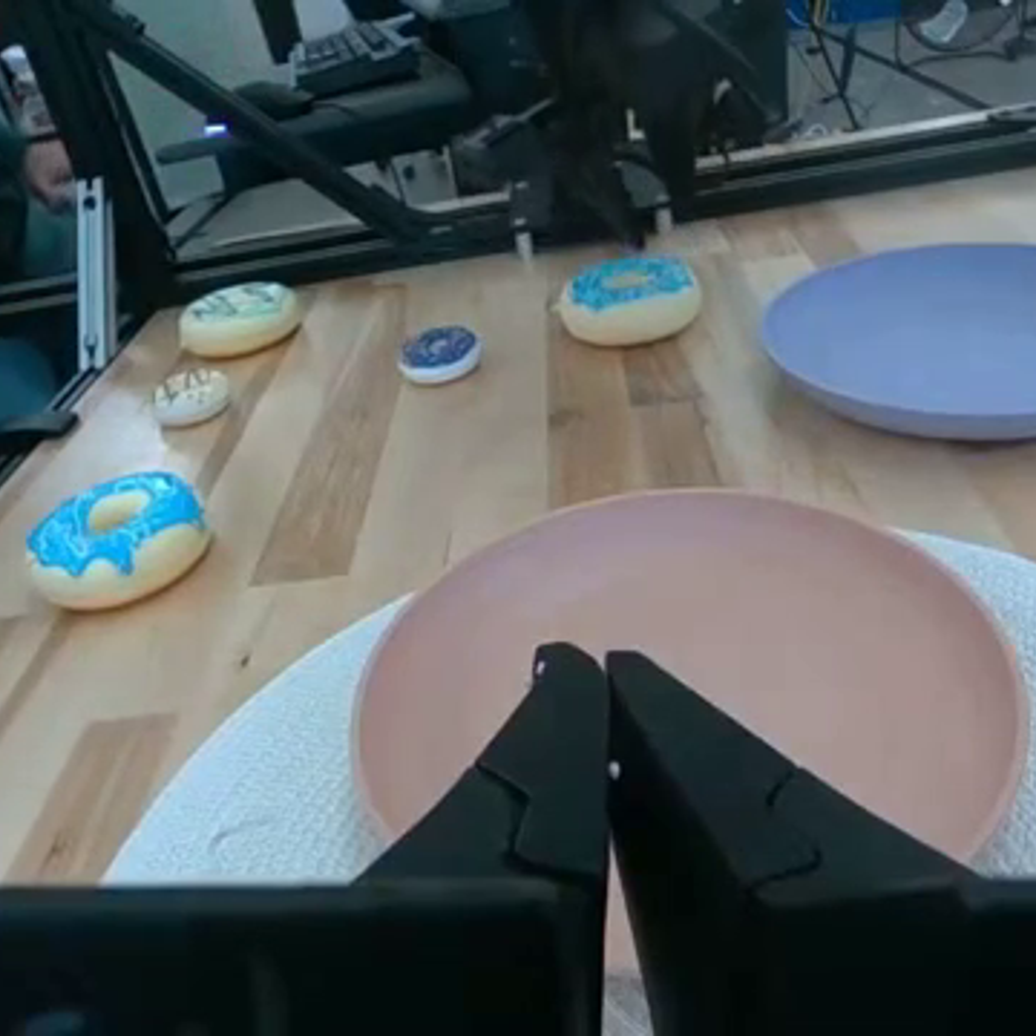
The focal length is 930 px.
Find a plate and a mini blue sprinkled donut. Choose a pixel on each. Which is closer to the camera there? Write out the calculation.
Plate: at (948, 341), depth ≈ 47.4 cm
Mini blue sprinkled donut: at (116, 545), depth ≈ 40.3 cm
Comparison: 40.3 < 47.4
Closer to the camera: mini blue sprinkled donut
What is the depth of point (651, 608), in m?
0.335
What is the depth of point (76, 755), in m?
0.336
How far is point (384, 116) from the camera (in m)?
1.001
